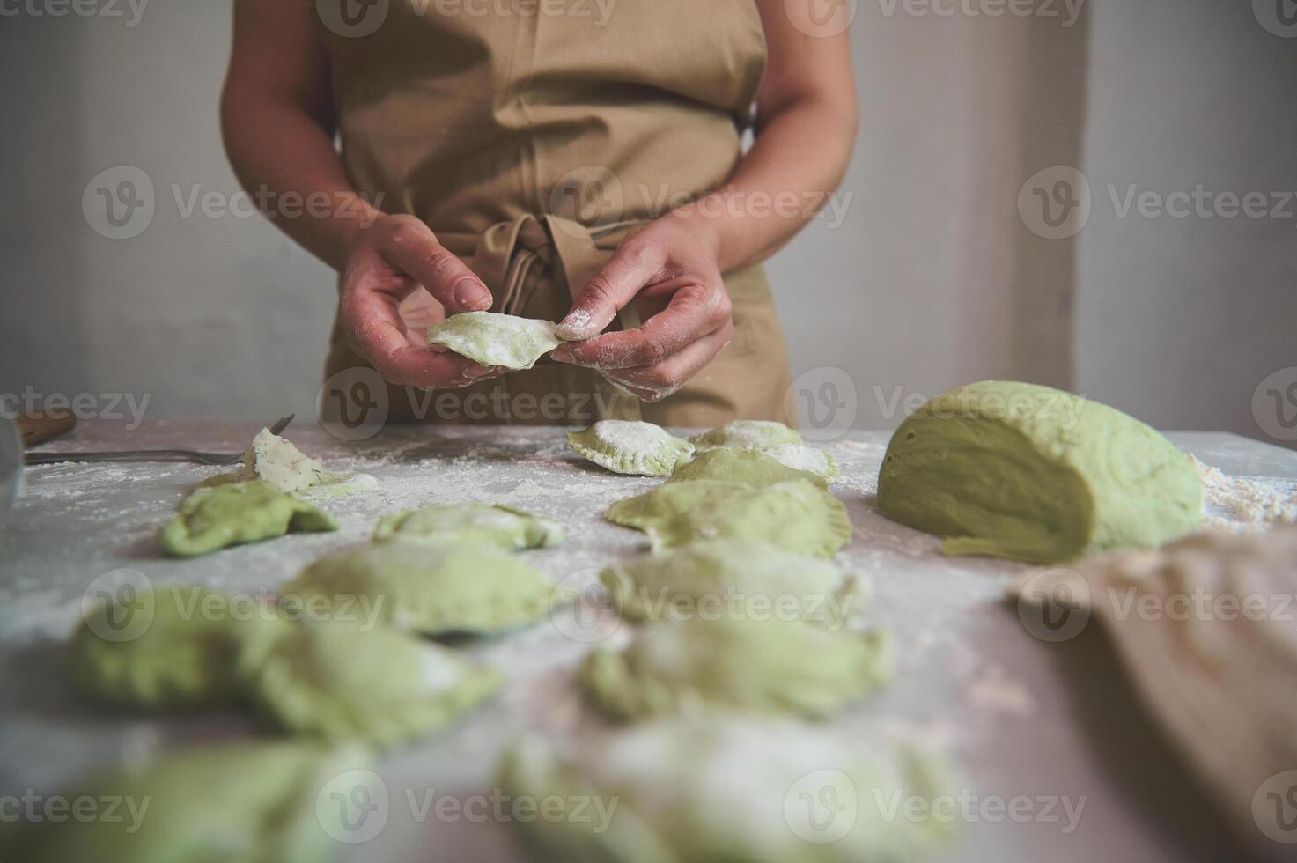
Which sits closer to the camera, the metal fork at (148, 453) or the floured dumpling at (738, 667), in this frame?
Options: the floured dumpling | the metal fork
the floured dumpling
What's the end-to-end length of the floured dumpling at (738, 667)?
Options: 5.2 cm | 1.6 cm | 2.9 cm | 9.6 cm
9.6 cm
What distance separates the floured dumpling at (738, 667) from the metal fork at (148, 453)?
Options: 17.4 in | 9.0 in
17.4 in
